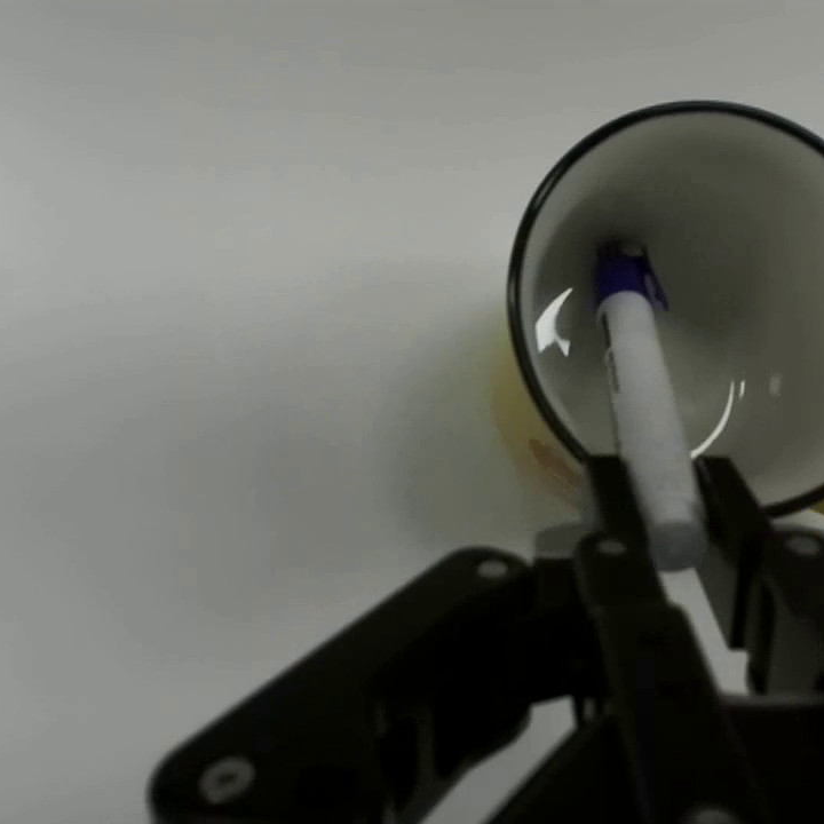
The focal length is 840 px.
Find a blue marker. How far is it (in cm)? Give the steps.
Location: (649, 396)
Opposite edges: (612, 412), (675, 401)
Apparent size = √((675 − 612)² + (412 − 401)²) = 64 px
Real size ≈ 1.3 cm
Distance from the camera = focal length × real size / apparent size = 840 × 1.3 / 64 = 17.1 cm
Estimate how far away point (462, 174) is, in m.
0.268
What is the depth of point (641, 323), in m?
0.204
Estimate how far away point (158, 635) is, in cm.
23.6
